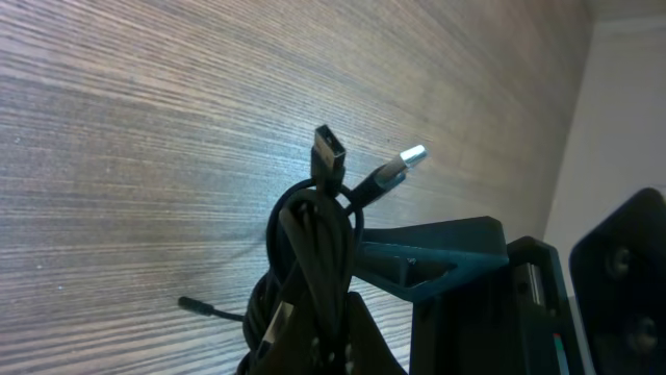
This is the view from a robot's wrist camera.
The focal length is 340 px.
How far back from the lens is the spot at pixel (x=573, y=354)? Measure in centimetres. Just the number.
11.2
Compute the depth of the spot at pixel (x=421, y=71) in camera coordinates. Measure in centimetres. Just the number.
34.5
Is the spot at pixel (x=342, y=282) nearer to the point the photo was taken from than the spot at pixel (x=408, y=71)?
Yes.
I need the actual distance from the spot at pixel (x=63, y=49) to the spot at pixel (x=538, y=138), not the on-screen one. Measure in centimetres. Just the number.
68.3
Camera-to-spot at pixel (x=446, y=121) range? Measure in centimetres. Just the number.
39.5
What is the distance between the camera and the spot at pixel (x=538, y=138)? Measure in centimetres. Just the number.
61.7
